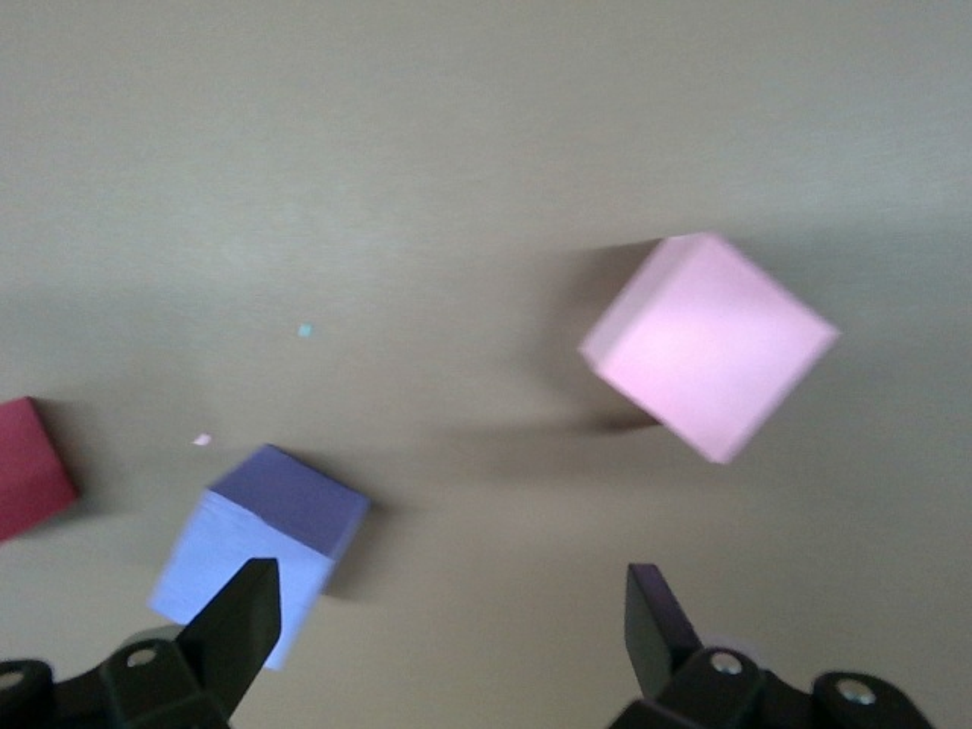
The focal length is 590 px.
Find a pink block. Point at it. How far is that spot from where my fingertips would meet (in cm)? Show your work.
Where the fingertips would meet: pixel (453, 593), depth ~ 16.4 cm
Pink block: pixel (703, 340), depth ~ 21.4 cm
Forward = object depth - fingertip depth = 21.4 - 16.4 = 5.0 cm
Right of the fingertips ~ 8.8 cm
Down from the fingertips ~ -7.3 cm
Straight-line distance = sqrt(forward**2 + right**2 + down**2) = sqrt(5.0**2 + 8.8**2 + (-7.3)**2) = 12.5 cm
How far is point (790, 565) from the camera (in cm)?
29.0
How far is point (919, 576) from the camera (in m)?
0.288
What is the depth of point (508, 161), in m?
0.261
